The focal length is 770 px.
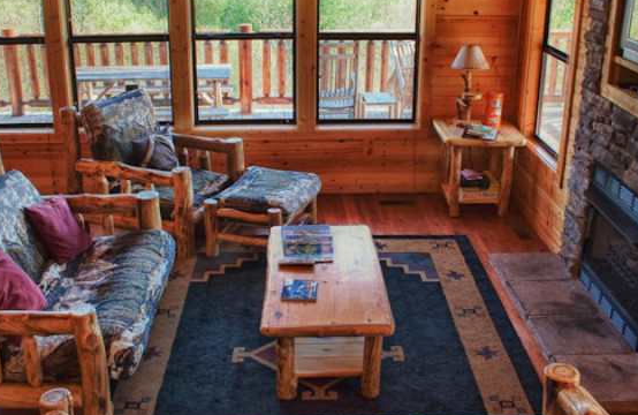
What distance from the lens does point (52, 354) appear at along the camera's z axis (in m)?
3.22

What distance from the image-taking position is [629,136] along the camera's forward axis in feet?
12.9

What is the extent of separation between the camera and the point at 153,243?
13.4ft

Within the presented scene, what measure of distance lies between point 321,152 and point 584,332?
261cm

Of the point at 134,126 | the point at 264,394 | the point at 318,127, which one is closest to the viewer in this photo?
the point at 264,394

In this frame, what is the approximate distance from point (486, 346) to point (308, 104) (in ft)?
8.44

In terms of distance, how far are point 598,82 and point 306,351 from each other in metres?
2.18

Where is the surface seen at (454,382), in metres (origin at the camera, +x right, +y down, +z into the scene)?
(0.65, 0.83, 3.73)

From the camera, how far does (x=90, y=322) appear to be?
3.06 m

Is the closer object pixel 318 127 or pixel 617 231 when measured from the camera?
pixel 617 231

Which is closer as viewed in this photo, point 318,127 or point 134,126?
point 134,126

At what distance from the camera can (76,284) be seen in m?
3.80

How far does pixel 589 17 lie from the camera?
14.6ft

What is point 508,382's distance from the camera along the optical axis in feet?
12.2

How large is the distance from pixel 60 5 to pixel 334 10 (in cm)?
201

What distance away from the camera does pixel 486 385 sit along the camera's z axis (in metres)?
3.70

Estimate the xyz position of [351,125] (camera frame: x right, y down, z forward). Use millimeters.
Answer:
(256, -645, 6010)

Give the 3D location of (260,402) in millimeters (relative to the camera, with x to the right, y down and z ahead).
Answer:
(-266, 889, 3559)

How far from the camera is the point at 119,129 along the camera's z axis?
4.96 meters

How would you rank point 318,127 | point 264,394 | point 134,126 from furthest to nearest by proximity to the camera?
1. point 318,127
2. point 134,126
3. point 264,394

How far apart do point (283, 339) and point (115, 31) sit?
10.7 feet

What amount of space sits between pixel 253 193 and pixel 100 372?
1.99 metres

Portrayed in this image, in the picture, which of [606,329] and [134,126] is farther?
[134,126]
